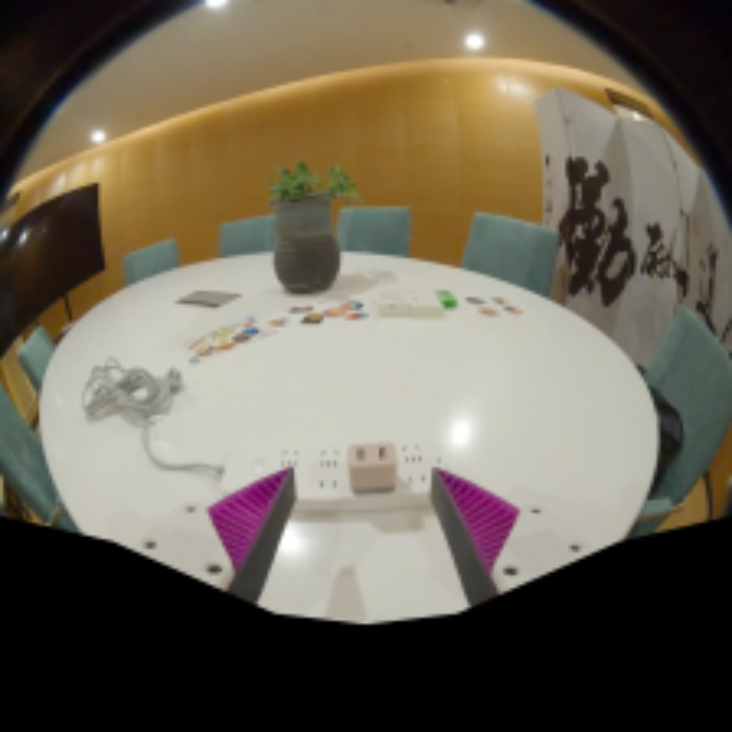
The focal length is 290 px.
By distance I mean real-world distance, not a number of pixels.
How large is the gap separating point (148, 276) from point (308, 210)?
172.9cm

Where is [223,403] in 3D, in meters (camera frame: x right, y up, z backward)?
(-0.218, -0.059, -0.397)

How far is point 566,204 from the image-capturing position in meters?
0.951

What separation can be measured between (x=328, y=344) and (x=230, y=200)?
3054mm

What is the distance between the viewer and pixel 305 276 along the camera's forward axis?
0.748 metres

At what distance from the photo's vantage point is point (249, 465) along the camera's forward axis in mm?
264

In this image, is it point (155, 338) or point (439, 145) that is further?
point (439, 145)

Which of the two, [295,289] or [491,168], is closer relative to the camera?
[295,289]

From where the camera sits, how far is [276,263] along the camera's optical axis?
0.754 m

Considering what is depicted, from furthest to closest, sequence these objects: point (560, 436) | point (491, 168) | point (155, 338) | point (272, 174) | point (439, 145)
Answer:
1. point (272, 174)
2. point (439, 145)
3. point (491, 168)
4. point (155, 338)
5. point (560, 436)

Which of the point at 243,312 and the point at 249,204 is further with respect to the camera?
the point at 249,204

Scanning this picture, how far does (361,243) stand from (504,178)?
1.488 meters

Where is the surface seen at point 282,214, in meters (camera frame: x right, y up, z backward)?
(-0.223, 0.401, -0.662)

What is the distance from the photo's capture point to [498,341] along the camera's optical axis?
533 millimetres

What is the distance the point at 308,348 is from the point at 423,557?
41.5 centimetres

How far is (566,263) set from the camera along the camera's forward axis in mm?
1104

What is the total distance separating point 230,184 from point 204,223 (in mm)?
542

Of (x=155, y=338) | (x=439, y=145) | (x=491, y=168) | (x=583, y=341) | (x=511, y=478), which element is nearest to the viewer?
(x=511, y=478)

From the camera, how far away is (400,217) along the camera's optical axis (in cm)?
147.1

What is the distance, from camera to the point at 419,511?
0.822 ft

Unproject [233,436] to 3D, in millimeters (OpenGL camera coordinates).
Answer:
(-175, -94, -341)

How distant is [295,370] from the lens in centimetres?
47.0

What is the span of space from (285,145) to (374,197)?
3.976 feet
